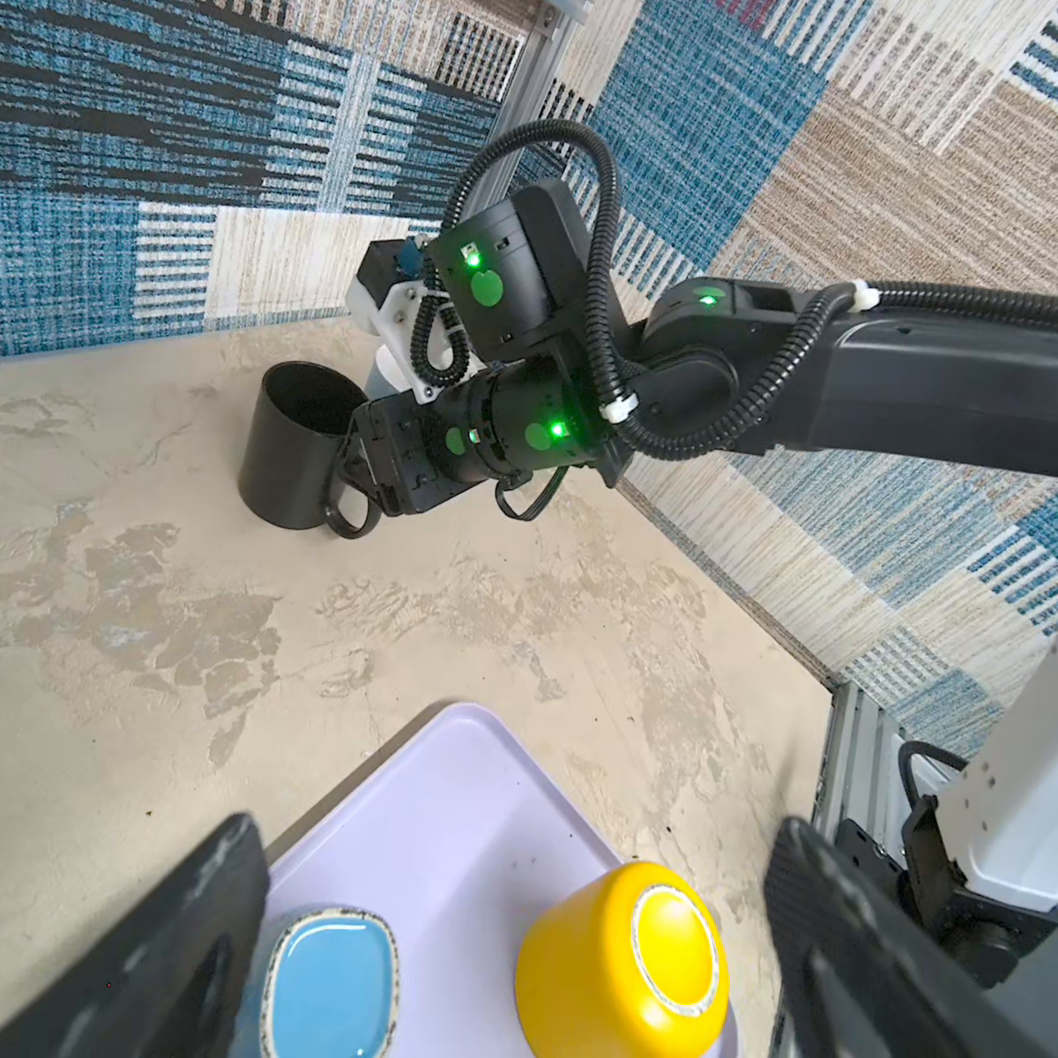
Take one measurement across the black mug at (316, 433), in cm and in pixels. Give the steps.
Real size ≈ 12.0 cm
Edges: (304, 528), (325, 366)
Apparent size = √((325 − 304)² + (528 − 366)²) = 163 px
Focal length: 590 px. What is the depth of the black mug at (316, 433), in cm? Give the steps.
Distance from the camera = focal length × real size ÷ apparent size = 590 × 12.0 ÷ 163 = 43.4 cm
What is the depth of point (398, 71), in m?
0.605
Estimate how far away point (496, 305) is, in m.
0.270
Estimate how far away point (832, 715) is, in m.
0.685
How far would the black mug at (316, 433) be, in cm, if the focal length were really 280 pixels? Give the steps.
Distance from the camera = focal length × real size ÷ apparent size = 280 × 12.0 ÷ 163 = 20.6 cm
